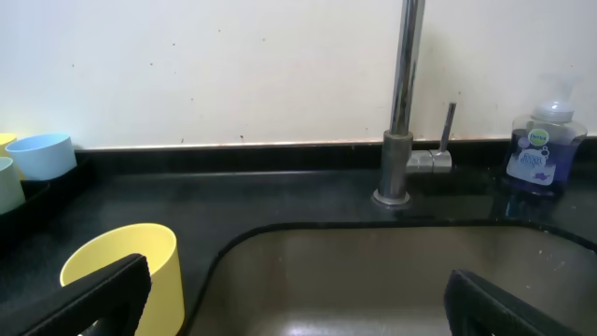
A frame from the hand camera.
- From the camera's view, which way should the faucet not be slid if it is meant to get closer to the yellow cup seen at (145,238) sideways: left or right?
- Right
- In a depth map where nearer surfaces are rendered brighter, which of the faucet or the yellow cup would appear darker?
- The faucet
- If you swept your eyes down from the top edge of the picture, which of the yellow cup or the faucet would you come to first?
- The faucet
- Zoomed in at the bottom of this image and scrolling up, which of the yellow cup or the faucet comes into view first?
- The yellow cup
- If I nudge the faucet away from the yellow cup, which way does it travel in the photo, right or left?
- Right
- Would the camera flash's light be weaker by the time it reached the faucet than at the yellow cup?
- Yes
